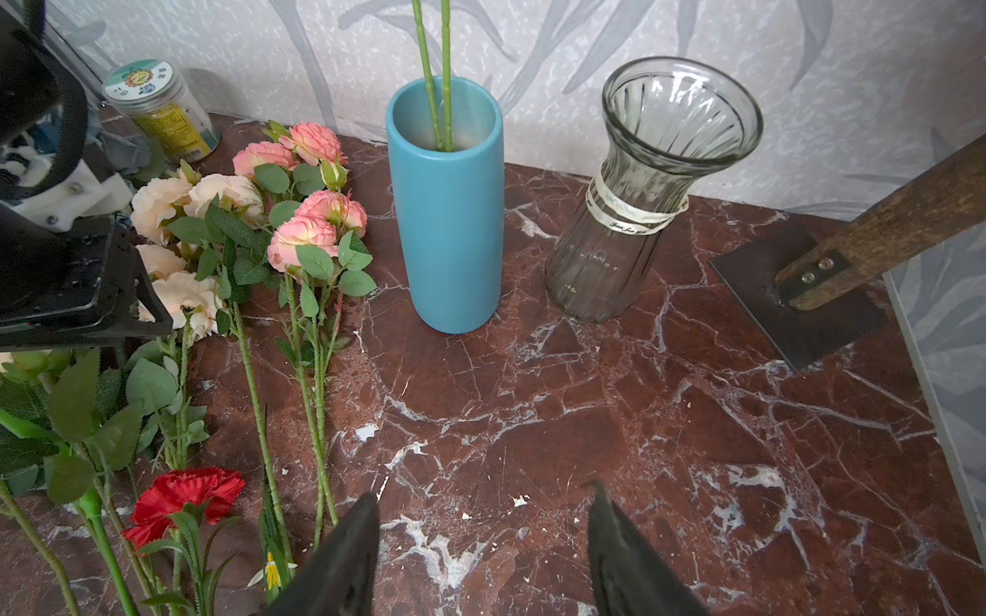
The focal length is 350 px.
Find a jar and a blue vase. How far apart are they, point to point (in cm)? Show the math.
Jar: pixel (160, 109), depth ≈ 42.6 cm
Blue vase: pixel (449, 213), depth ≈ 22.7 cm
Difference in the image plane ≈ 41.2 cm
Depth difference = 42.6 − 22.7 = 19.9 cm
Total distance = √(difference in the image plane² + depth difference²) = √(41.2² + 19.9²) = 45.8 cm
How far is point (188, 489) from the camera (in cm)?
26.5
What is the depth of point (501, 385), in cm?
36.2
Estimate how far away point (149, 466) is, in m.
0.325
